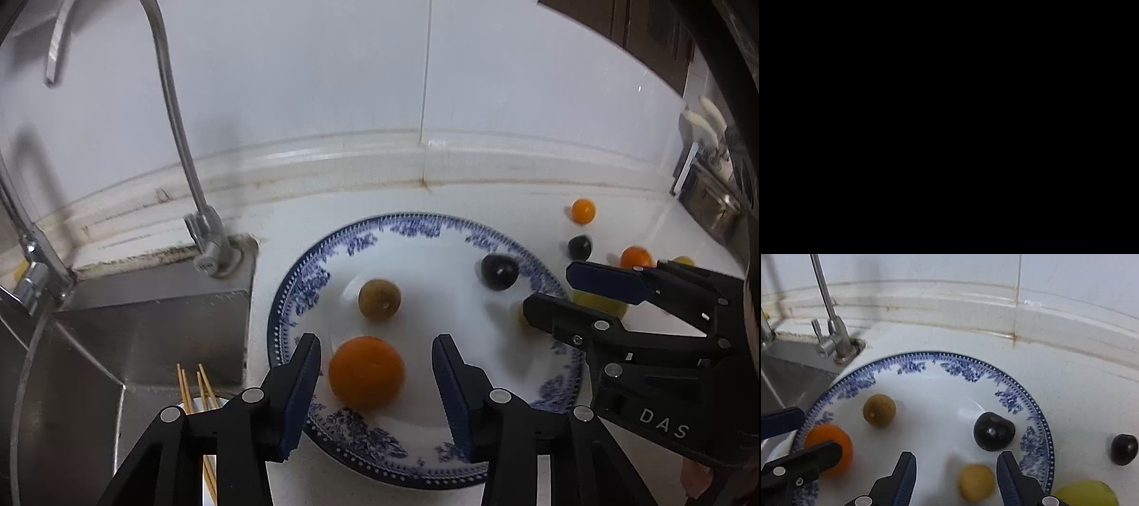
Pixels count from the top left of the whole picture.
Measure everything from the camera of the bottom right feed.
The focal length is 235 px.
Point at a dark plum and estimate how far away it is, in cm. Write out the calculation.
Location: (994, 431)
Opposite edges: (975, 424), (1011, 442)
Size in the image = √((1011 − 975)² + (442 − 424)²) = 40 px
Physical size ≈ 2.9 cm
Distance from the camera = focal length × physical size ÷ size in the image = 235 × 2.9 ÷ 40 = 17.0 cm
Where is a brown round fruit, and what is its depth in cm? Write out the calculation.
Location: (879, 411)
Opposite edges: (871, 426), (886, 395)
Size in the image = √((886 − 871)² + (426 − 395)²) = 34 px
Physical size ≈ 2.8 cm
Distance from the camera = focal length × physical size ÷ size in the image = 235 × 2.8 ÷ 34 = 19.4 cm
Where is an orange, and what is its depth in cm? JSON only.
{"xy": [829, 433], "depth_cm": 15.5}
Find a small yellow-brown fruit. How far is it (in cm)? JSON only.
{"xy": [976, 482], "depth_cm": 13.8}
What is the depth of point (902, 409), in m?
0.207
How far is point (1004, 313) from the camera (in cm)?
27.3
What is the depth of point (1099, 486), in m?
0.108
